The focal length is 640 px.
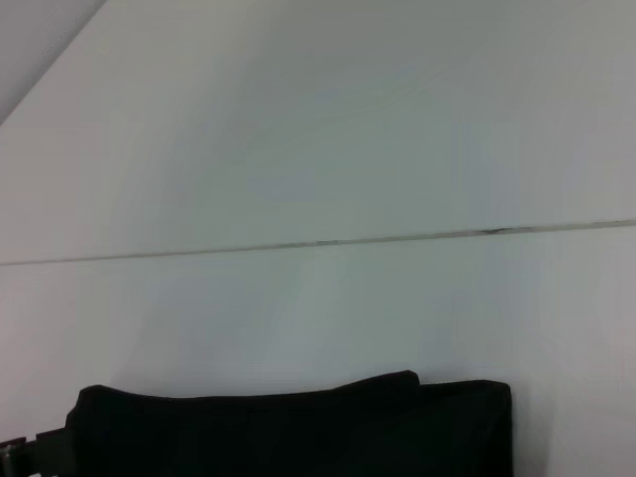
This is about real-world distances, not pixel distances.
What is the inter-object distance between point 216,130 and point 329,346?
0.956 ft

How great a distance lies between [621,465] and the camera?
252 millimetres

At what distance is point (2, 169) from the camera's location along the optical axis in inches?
29.95

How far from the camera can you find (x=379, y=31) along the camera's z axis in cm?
56.6

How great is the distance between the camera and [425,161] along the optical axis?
42.4 centimetres

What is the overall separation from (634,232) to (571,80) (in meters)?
0.135

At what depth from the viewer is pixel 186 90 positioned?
2.196 feet

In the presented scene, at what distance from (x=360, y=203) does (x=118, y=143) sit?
335mm

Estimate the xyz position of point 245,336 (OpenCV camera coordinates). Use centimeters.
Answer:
(-4.4, 6.0, 39.2)

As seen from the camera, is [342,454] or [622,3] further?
[622,3]

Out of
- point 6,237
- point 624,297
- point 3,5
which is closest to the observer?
point 624,297

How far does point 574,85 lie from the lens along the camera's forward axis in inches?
16.05

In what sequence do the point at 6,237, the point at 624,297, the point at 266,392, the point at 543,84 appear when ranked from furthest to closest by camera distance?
the point at 6,237 > the point at 543,84 > the point at 266,392 > the point at 624,297

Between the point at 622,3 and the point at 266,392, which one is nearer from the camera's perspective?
the point at 266,392

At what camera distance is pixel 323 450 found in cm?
30.8

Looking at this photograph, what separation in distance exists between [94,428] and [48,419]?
0.210 ft

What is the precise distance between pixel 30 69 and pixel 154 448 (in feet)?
2.379

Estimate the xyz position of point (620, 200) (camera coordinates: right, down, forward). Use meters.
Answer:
(0.155, -0.020, 0.334)

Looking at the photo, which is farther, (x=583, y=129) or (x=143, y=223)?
(x=143, y=223)

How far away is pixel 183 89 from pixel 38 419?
37.2 cm

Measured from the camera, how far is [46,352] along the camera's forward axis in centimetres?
47.6

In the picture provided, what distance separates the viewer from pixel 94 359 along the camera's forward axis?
0.444m

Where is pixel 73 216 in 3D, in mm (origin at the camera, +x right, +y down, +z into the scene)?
(-226, -21, 601)
